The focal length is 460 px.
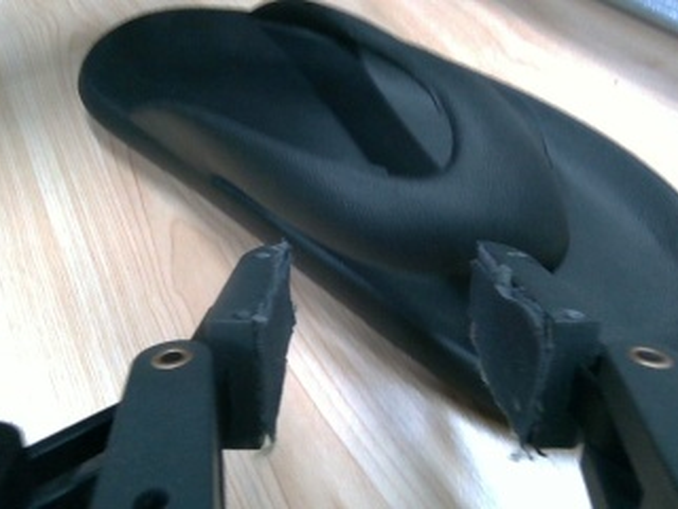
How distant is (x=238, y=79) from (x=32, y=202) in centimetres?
10.9

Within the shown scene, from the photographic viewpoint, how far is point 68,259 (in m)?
0.189

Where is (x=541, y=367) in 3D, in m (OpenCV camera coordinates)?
(0.032, 0.018, 0.072)

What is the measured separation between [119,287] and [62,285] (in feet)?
0.081

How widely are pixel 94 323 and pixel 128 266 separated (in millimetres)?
25

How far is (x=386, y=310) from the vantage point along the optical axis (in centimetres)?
14.7

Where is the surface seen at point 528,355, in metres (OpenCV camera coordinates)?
(0.031, 0.017, 0.075)

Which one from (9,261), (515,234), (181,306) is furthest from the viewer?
(9,261)

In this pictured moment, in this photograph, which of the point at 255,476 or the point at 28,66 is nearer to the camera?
the point at 255,476

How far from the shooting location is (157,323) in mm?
168

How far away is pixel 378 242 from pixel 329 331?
52mm

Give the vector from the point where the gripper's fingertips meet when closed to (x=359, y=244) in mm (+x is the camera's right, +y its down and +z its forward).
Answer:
(-5, -11, 11)

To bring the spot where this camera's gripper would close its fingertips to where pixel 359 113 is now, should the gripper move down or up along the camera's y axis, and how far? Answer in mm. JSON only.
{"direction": "up", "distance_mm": 63}

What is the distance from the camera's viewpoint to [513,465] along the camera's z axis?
13.1cm

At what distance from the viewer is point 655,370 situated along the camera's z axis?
6.4cm

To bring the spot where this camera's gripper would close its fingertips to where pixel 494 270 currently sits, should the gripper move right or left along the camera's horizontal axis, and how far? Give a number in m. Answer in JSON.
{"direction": "right", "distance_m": 0.021}

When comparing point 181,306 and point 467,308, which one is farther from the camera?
point 181,306

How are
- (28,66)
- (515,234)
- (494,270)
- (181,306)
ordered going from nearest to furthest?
(494,270), (515,234), (181,306), (28,66)

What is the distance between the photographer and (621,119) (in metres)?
0.195

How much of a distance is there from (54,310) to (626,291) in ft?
0.660

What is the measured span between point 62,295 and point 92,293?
0.040ft

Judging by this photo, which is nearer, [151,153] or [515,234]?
[515,234]

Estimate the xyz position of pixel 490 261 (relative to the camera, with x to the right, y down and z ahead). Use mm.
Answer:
(31, 2, 94)

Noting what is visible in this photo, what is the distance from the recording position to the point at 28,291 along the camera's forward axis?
18.3 centimetres

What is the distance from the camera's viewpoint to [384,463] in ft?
0.444

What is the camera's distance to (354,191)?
0.122m

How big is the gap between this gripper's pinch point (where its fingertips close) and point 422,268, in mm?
16
